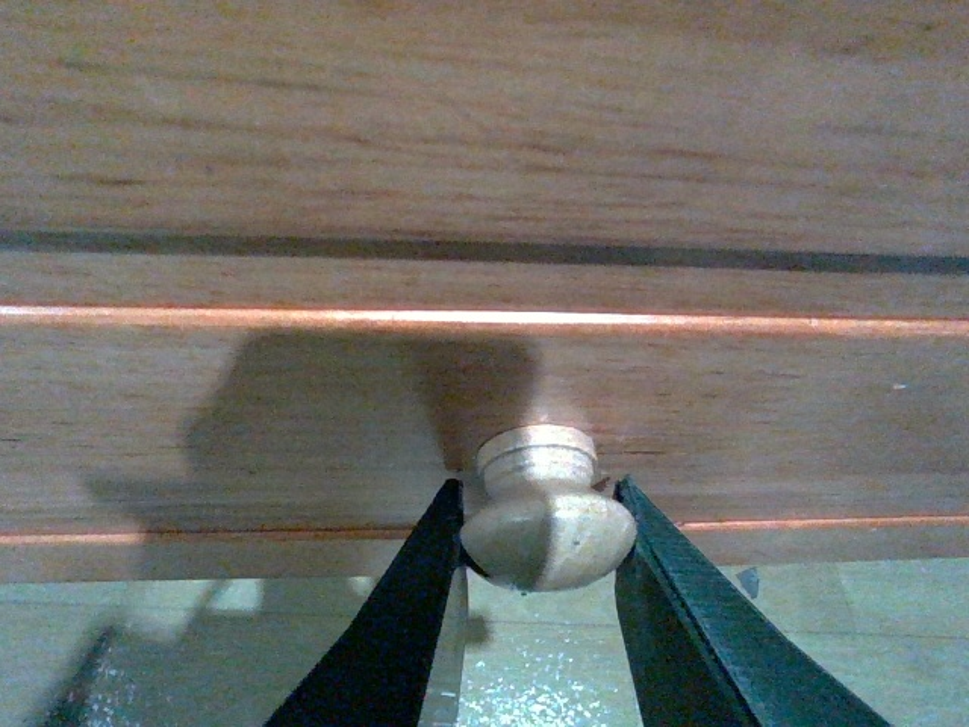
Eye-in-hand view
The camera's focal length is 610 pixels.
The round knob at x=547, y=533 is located 3 cm from the end effector's fingertips.
